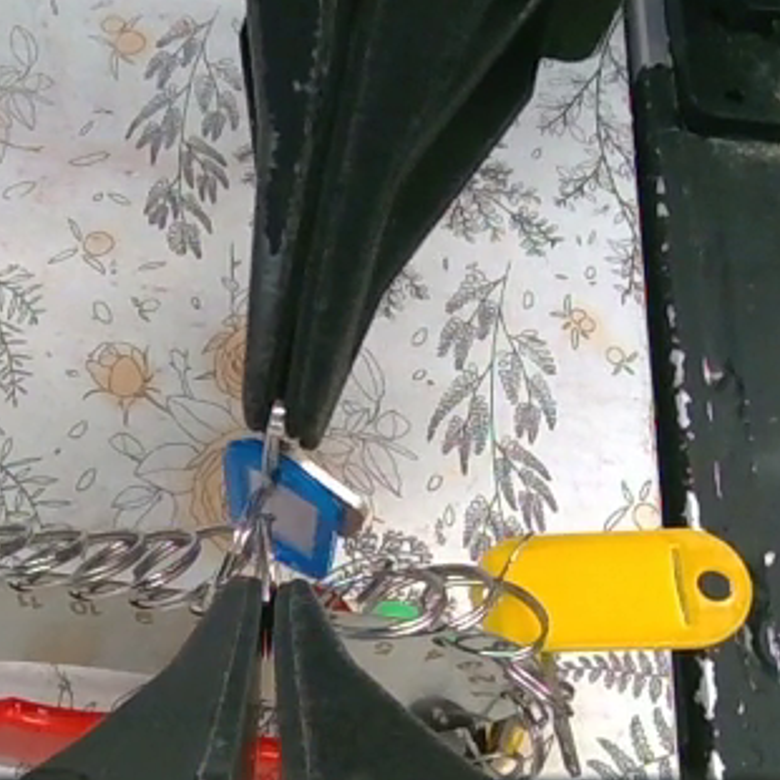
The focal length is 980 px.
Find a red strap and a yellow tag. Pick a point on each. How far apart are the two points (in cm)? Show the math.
Red strap: pixel (11, 730), depth: about 19.4 cm
Yellow tag: pixel (670, 587), depth: about 16.9 cm
Gap across the image: about 12.5 cm
Depth gap = 19.4 - 16.9 = 2.5 cm
Total distance = sqrt(gap across the image^2 + depth gap^2) = sqrt(12.5^2 + 2.5^2) = 12.7 cm
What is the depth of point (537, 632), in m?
0.168
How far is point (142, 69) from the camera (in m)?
0.331
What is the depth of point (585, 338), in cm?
28.9
